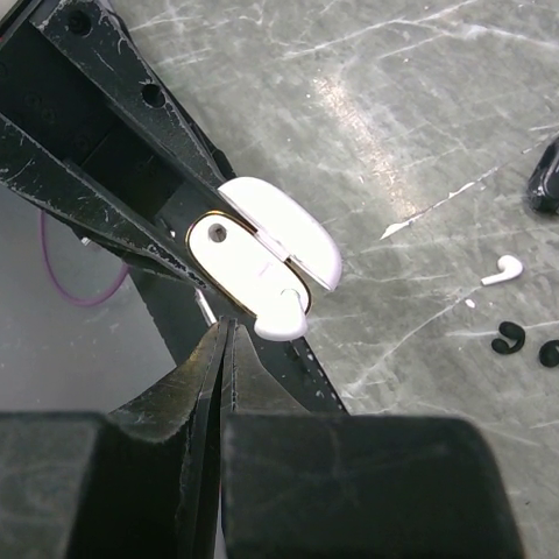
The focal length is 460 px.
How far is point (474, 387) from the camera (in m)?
0.371
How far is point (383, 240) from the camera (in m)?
0.399
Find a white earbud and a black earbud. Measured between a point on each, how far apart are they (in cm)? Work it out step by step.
White earbud: pixel (510, 267), depth ≈ 36.3 cm
Black earbud: pixel (550, 354), depth ≈ 35.0 cm
Offset in the image plane ≈ 7.1 cm
Depth offset = 36.3 − 35.0 = 1.3 cm
Total distance = √(offset in the image plane² + depth offset²) = √(7.1² + 1.3²) = 7.2 cm
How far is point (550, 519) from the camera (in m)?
0.350
